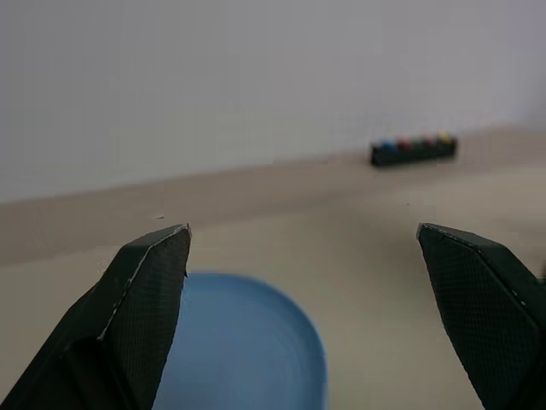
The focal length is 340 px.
Which is closer: the spot at (509, 395), the spot at (508, 116)?
spot at (509, 395)

Which is closer: the spot at (498, 284), the spot at (426, 249)?
spot at (498, 284)

Quick one: depth of the spot at (455, 252)? I need it in inches. Just the number.
3.2

Tell me the distance between the camera and the spot at (479, 267). I need it in inches. Just the number.
2.8

